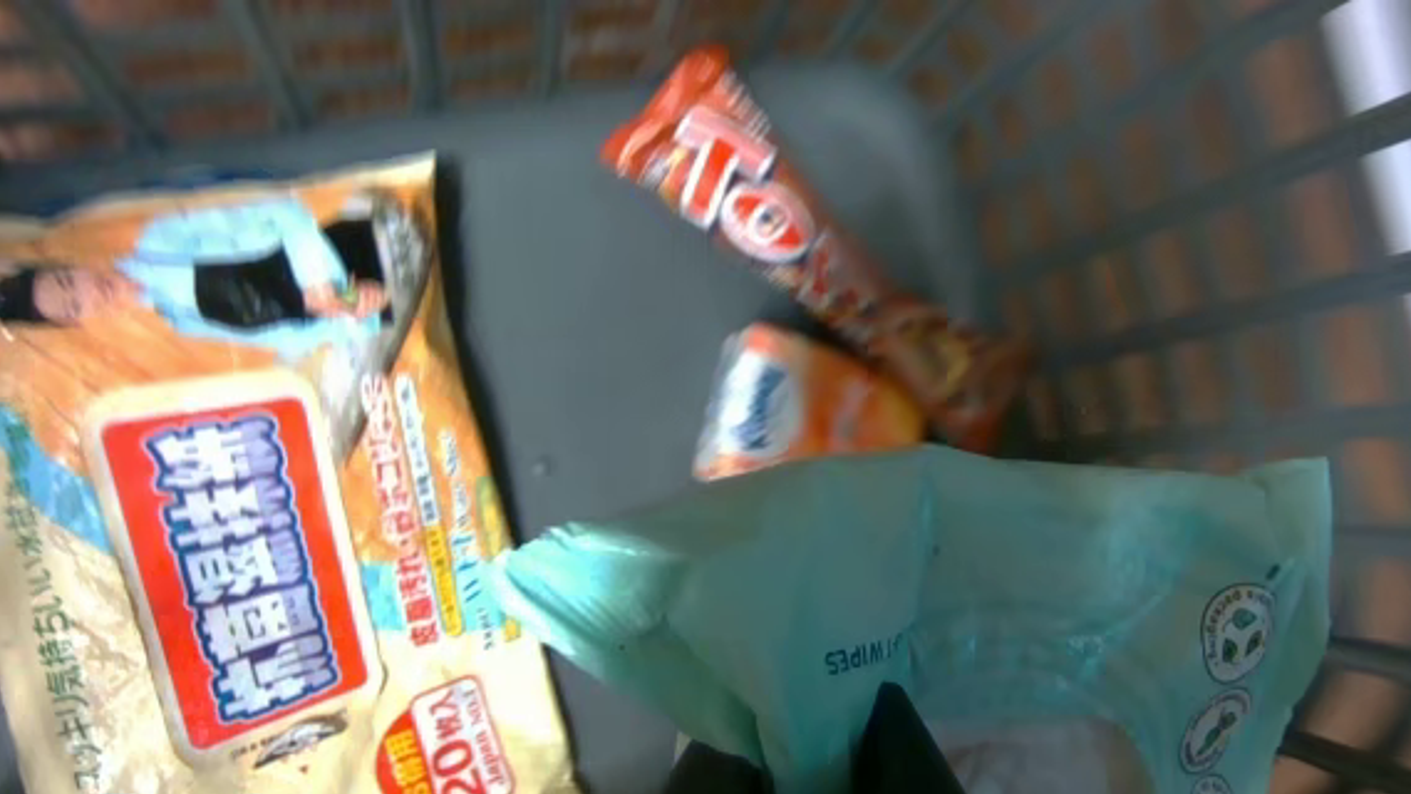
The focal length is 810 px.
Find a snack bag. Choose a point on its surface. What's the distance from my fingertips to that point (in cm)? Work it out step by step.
Where the fingertips would meet: at (786, 733), depth ≈ 9.5 cm
Snack bag: at (698, 150), depth ≈ 26.7 cm
Ahead = object depth - fingertip depth = 26.7 - 9.5 = 17.2 cm
Right of the fingertips ≈ -3.1 cm
Down from the fingertips ≈ -13.3 cm
Straight-line distance = sqrt(ahead^2 + right^2 + down^2) = sqrt(17.2^2 + (-3.1)^2 + (-13.3)^2) = 22.0 cm
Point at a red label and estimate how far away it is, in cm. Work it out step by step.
Location: (224, 495)
Edges: (201, 413), (286, 717)
Span in pixels = sqrt((286 - 201)^2 + (717 - 413)^2) = 316 px
Physical span ≈ 8.2 cm
Distance from the camera = focal length * physical span / span in pixels = 810 * 8.2 / 316 = 21.0 cm
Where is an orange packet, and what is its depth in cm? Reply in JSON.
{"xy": [802, 405], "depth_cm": 26.8}
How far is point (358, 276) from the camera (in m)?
0.22
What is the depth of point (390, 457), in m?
0.23
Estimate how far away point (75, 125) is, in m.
0.20
